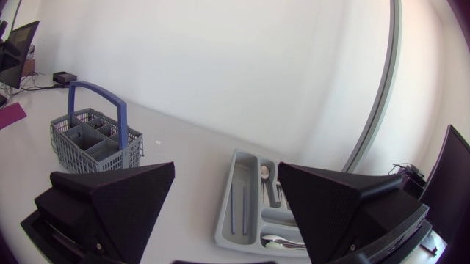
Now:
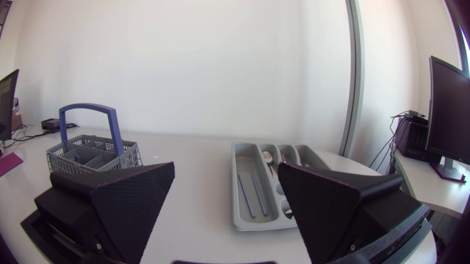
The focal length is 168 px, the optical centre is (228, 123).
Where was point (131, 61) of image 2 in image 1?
[155, 36]
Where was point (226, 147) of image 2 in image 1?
[229, 148]
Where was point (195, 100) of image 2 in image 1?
[211, 93]
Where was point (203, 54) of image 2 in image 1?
[230, 48]
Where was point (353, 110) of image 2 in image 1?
[360, 149]
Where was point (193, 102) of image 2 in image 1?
[208, 94]
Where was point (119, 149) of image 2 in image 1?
[123, 142]
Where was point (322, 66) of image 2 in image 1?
[345, 93]
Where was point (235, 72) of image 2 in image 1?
[257, 76]
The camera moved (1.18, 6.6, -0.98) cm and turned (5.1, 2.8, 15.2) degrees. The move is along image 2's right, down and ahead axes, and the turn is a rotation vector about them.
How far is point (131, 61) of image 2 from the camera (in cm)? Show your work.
Match in image 1: (155, 36)
Lens distortion: too large to triangulate
Depth ≈ 72.3 cm
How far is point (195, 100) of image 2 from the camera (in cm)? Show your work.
Match in image 1: (211, 93)
Lens distortion: small
With the camera's turn undone = (211, 93) rotated by (-5.1, -2.8, -15.2) degrees = (198, 114)
Disparity in y = 114 - 100 = 14 px
Pixels from centre = 114 - 123 = -9 px
Depth = (focal length * move down - pixels from centre * move ahead) / disparity = (168 * 6.6 - (-9) * (-0.98)) / 14 = (1108.8 - 8.82) / 14 = 1099.98 / 14 = 78.6 cm
